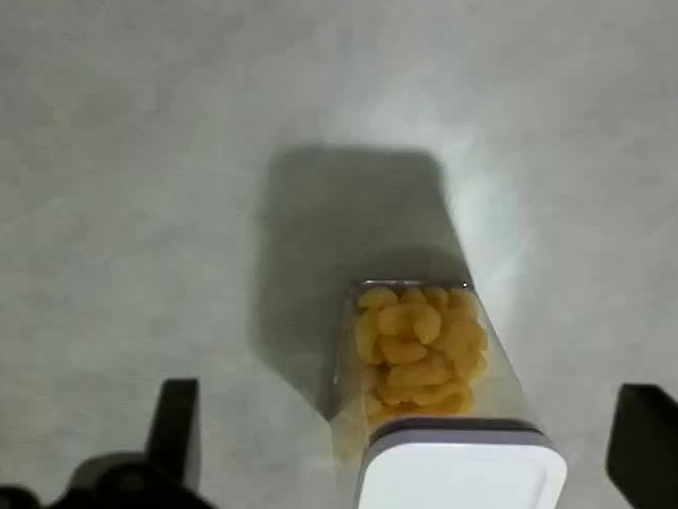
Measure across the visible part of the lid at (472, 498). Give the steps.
True span ≈ 10.9 cm
Opposite edges: (358, 504), (559, 495)
Span in the image = √((559 − 358)² + (504 − 495)²) = 201 px
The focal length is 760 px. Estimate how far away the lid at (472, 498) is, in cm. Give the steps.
Depth = focal length × true span / span in the image = 760 × 10.9 / 201 = 41.2 cm
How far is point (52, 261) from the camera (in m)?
0.51
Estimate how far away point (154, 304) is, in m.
0.54
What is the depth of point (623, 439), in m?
0.16
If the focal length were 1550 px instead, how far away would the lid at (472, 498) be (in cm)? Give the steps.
Depth = focal length × true span / span in the image = 1550 × 10.9 / 201 = 84.1 cm
